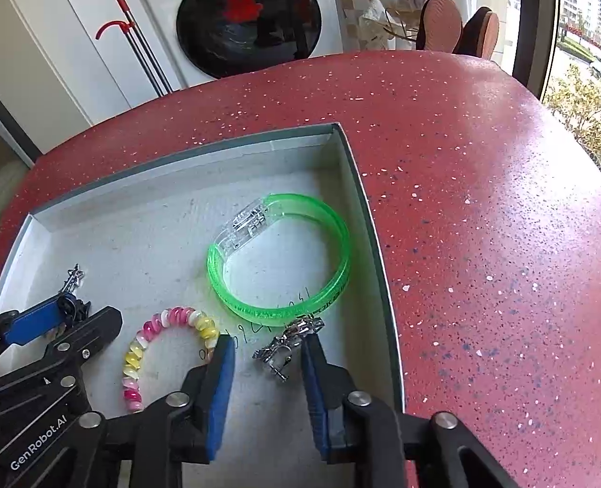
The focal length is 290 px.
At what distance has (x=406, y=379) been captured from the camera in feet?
0.388

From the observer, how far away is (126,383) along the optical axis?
0.395ft

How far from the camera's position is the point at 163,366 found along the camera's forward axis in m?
0.131

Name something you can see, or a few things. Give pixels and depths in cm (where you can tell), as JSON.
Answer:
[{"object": "silver clip", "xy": [286, 348], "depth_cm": 12.2}, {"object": "green bangle", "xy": [279, 259]}, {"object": "shallow grey tray", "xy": [369, 232], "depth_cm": 12.7}, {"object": "red speckled table", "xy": [513, 255], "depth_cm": 14.3}, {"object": "pink-yellow coil bracelet", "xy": [164, 350]}]

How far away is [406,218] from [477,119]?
15.1 cm

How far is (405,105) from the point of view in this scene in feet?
0.774

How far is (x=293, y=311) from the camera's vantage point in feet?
0.419

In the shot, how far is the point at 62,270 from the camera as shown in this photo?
0.603 ft

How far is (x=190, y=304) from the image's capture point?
0.489ft

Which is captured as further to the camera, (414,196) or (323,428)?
(414,196)

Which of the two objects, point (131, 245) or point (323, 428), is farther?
point (131, 245)

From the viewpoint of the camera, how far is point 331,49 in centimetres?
93.3

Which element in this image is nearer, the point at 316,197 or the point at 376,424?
the point at 376,424

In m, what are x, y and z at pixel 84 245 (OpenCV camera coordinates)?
(-0.175, -0.002, 0.193)

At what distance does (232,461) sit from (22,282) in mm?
244

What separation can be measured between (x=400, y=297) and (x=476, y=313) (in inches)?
1.71

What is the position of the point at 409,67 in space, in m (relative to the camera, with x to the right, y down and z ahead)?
(0.132, -0.207, 0.282)

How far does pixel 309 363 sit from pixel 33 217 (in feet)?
0.935
